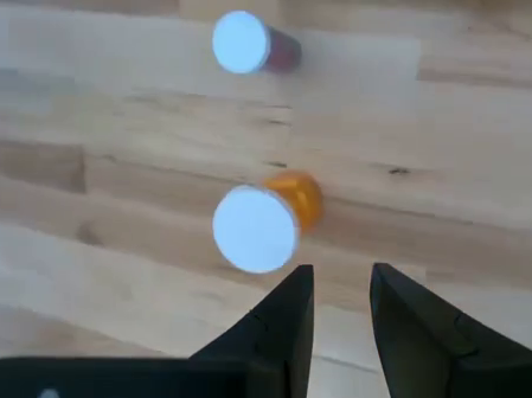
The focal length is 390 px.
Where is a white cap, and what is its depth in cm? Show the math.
Pixel: (256, 232)
Endpoints: (255, 187), (255, 273)
Apparent span = 273 - 187 = 86 px
Physical span ~ 4.3 cm
Depth = focal length * physical span / apparent span = 390 * 4.3 / 86 = 19.5 cm
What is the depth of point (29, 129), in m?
0.31
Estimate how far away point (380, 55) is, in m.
0.21
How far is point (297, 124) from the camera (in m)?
0.24
